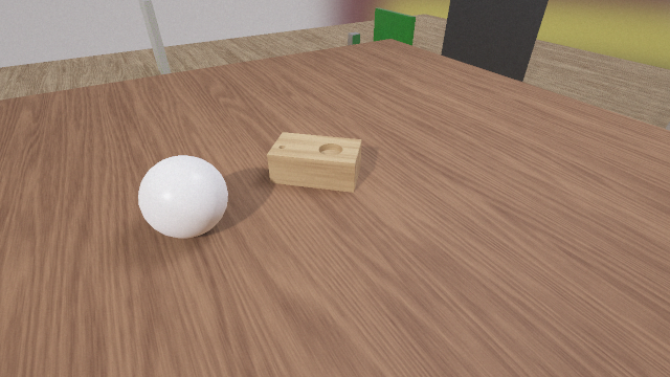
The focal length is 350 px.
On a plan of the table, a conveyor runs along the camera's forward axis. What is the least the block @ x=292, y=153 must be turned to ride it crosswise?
11 deg

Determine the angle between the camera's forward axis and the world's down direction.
54 deg

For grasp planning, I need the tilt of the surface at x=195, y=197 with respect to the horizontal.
61 deg

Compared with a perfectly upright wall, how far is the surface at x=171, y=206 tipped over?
24 deg

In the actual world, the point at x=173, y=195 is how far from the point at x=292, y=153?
10.4 cm

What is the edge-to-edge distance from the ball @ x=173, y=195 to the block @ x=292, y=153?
4.7 cm

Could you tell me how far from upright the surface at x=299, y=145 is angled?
90 deg

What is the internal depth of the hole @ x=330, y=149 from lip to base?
0.6 cm

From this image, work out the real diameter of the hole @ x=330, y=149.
2.0 cm

